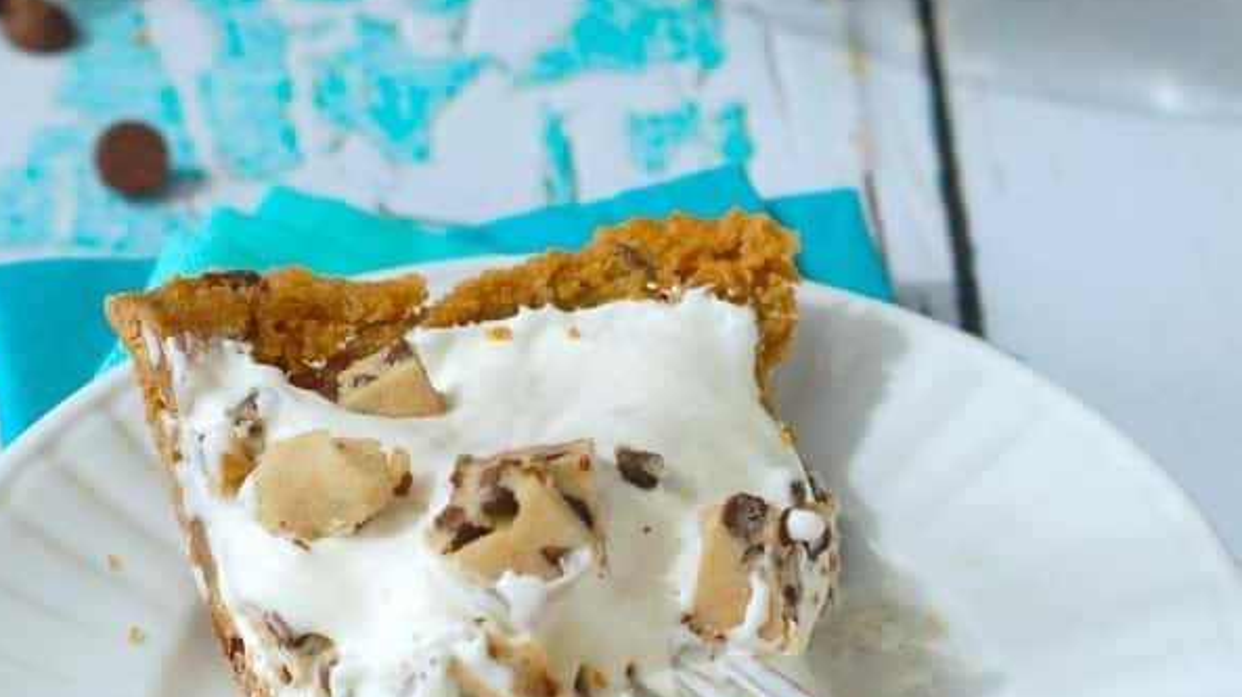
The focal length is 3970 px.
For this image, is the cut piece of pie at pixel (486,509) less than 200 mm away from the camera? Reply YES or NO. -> NO
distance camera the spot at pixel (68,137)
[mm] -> 693
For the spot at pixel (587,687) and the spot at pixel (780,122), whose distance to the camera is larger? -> spot at pixel (780,122)
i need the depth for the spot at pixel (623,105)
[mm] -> 702
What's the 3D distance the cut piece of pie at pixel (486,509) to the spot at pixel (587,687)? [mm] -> 27
